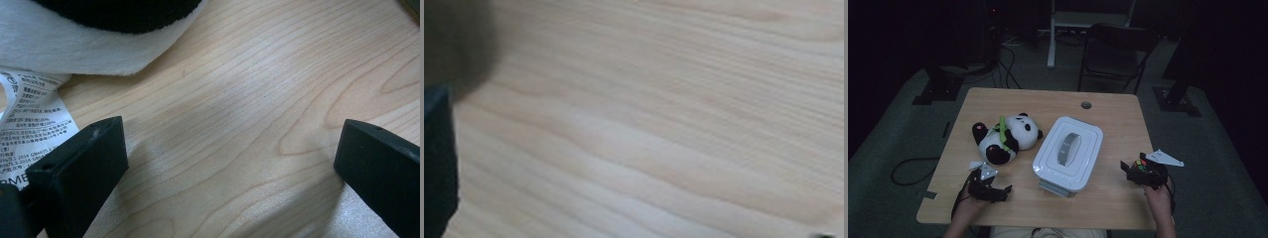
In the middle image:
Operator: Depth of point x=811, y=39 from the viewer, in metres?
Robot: Looks like 0.256 metres.
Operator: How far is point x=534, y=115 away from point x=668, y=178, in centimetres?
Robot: Roughly 6.5 centimetres in a straight line.
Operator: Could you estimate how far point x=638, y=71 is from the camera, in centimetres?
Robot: Around 24.5 centimetres.
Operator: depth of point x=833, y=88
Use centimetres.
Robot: The depth is 23.7 centimetres.
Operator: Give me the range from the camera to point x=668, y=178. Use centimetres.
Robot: I'd say 20.9 centimetres.
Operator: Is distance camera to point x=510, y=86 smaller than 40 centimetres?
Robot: Yes.
